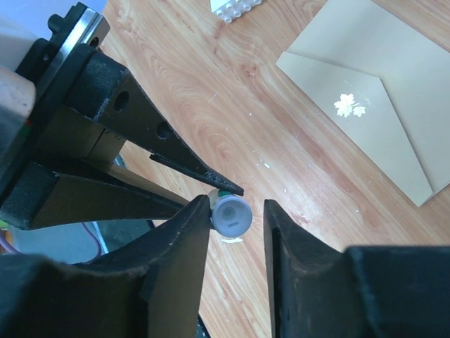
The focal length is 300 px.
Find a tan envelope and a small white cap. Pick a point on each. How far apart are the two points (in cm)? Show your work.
Tan envelope: at (423, 113), depth ≈ 26.8 cm
Small white cap: at (231, 211), depth ≈ 14.3 cm
Difference in the image plane ≈ 17.9 cm
Depth difference = 26.8 - 14.3 = 12.5 cm
Distance = sqrt(difference in the image plane^2 + depth difference^2) = sqrt(17.9^2 + 12.5^2) = 21.8 cm
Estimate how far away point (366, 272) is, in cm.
3.2
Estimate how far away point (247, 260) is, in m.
0.37
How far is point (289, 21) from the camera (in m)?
0.36
